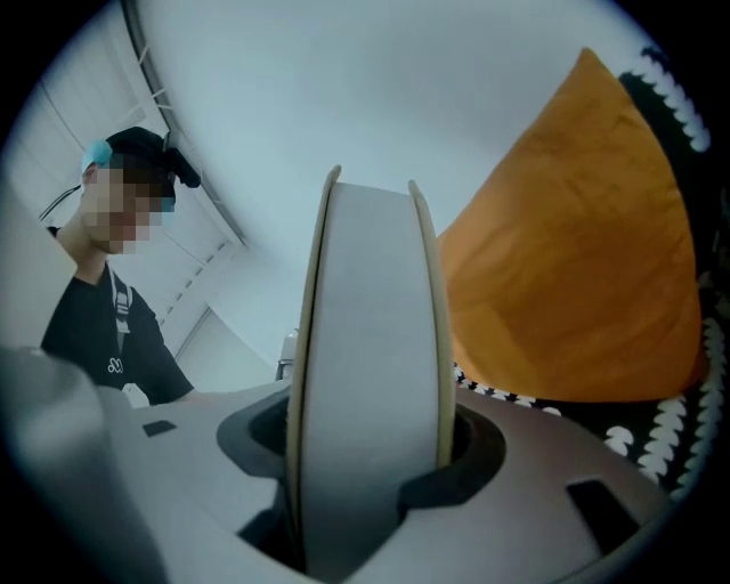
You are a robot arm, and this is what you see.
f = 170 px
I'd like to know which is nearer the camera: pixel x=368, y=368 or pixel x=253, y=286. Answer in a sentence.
The closer one is pixel x=368, y=368.

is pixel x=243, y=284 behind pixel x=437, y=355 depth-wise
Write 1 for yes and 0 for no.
1

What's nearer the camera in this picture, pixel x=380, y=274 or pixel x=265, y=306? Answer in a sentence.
Pixel x=380, y=274 is nearer the lens.

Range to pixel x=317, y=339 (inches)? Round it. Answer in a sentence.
Its depth is about 3 inches.

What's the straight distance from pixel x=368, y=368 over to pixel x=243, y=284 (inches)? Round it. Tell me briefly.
101 inches

